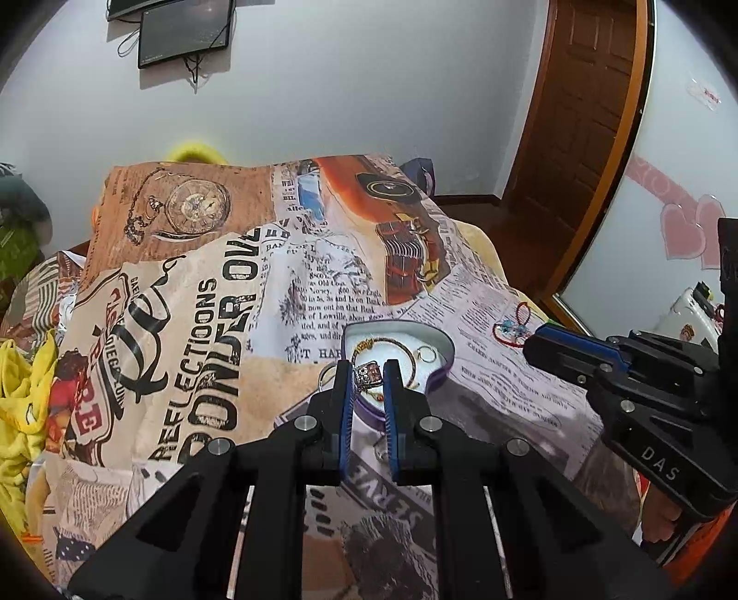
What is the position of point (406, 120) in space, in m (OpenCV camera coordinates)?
(0.193, -0.952, 1.308)

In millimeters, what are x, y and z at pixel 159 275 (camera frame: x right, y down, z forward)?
(-294, -31, 316)

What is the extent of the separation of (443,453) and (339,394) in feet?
0.140

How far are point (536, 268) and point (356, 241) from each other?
1526 mm

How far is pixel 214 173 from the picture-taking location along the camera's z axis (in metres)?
0.544

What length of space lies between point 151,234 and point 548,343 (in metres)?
0.525

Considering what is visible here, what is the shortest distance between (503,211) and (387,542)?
89.51 inches

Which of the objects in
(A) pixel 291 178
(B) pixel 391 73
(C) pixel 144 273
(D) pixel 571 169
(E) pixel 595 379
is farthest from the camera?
(D) pixel 571 169

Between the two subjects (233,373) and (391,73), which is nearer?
(233,373)

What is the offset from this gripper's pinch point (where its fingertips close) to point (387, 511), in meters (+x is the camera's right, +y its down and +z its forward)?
(0.012, 0.113, 0.025)

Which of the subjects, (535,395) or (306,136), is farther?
(306,136)

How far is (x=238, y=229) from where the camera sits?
435 mm

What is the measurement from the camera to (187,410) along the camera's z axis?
0.549 feet

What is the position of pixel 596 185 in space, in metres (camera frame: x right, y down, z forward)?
(1.357, -0.674, 1.195)

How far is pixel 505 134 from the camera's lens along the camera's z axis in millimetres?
1631

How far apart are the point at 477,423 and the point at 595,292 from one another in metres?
1.144

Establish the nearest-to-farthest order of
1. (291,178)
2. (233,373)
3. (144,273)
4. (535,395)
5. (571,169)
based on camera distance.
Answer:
(233,373) → (535,395) → (144,273) → (291,178) → (571,169)

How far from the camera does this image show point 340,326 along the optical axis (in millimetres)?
284

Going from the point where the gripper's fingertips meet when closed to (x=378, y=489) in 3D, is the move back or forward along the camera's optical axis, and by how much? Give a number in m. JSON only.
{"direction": "forward", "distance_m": 0.039}

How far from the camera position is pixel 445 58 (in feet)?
3.588

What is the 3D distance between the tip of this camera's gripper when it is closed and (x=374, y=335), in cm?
12.4

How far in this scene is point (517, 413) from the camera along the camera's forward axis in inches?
8.46

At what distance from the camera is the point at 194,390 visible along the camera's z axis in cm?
18.5

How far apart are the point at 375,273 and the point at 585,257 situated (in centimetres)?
111.6

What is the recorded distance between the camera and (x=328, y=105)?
3.602ft

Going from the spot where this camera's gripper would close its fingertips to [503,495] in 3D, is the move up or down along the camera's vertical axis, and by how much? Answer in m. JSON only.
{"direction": "down", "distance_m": 0.017}

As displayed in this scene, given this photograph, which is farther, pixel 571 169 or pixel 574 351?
pixel 571 169
